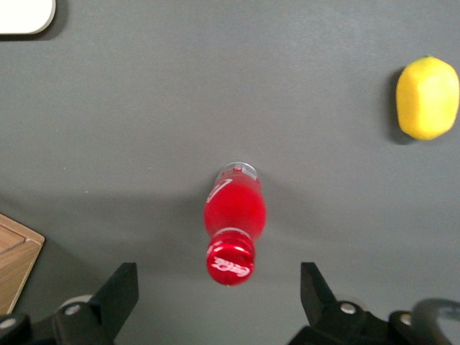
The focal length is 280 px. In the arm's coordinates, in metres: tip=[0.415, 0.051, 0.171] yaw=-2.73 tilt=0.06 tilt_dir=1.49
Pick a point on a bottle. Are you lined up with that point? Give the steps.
Bottle: at (235, 210)
Going straight down, the gripper lands at: (216, 267)
Offset right in the picture ≈ 0.009 m
Offset up in the picture ≈ 0.019 m
Picture right, in the arm's axes = (cos(yaw), sin(yaw)) = (cos(-2.73), sin(-2.73)) = (-0.916, -0.400)
Picture up, in the arm's axes = (-sin(yaw), cos(yaw)) = (0.400, -0.916)
Move = offset right × picture right + offset up × picture up = 0.009 × (-0.916, -0.400) + 0.019 × (0.400, -0.916) = (-0.001, -0.021) m
Target = tip + move = (0.415, 0.051) + (-0.001, -0.021) = (0.414, 0.030) m
Distance to move = √((-0.001)² + (-0.021)²) = 0.021 m
Lined up (within 0.02 m)? 0.021 ≥ 0.02, so no
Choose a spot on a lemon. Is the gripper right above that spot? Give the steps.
Lemon: at (427, 88)
Going straight down, the gripper lands at: (216, 267)
Offset right in the picture ≈ 0.194 m
Offset up in the picture ≈ 0.110 m
Picture right, in the arm's axes = (cos(yaw), sin(yaw)) = (cos(-2.73), sin(-2.73)) = (-0.916, -0.400)
Picture up, in the arm's axes = (-sin(yaw), cos(yaw)) = (0.400, -0.916)
Move = offset right × picture right + offset up × picture up = 0.194 × (-0.916, -0.400) + 0.110 × (0.400, -0.916) = (-0.134, -0.178) m
Target = tip + move = (0.415, 0.051) + (-0.134, -0.178) = (0.281, -0.127) m
Distance to move = √((-0.134)² + (-0.178)²) = 0.223 m
Lined up (within 0.02 m)? 0.223 ≥ 0.02, so no
